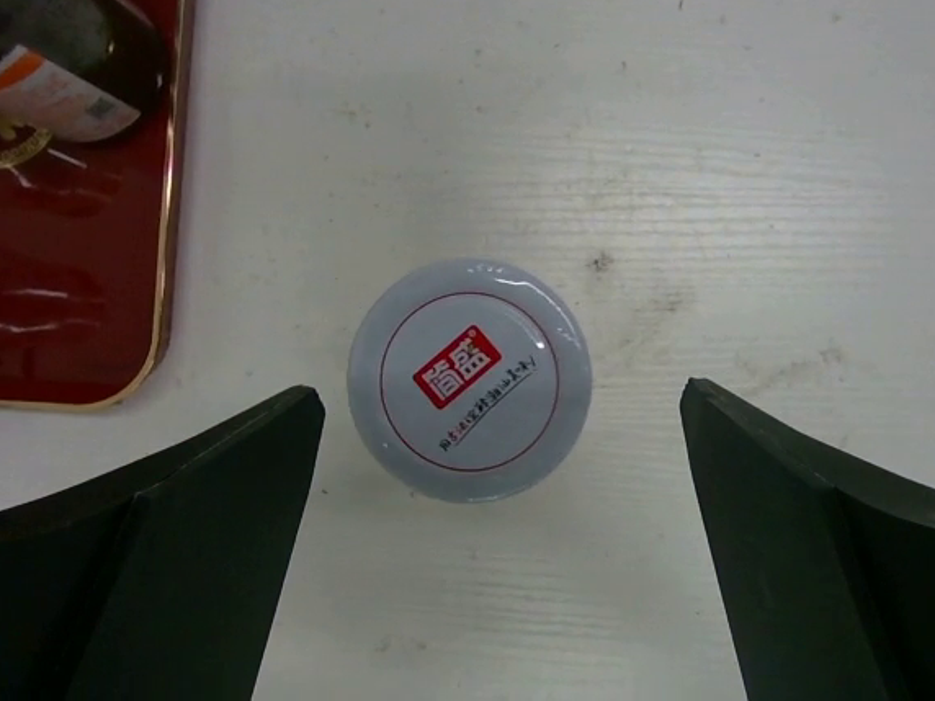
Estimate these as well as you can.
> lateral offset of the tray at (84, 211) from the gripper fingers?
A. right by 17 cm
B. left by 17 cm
B. left by 17 cm
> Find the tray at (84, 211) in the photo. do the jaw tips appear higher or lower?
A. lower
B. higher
A. lower
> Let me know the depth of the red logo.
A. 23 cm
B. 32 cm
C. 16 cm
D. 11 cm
C. 16 cm
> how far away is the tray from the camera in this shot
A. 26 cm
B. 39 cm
A. 26 cm
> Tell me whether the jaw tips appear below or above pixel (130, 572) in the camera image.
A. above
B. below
A. above
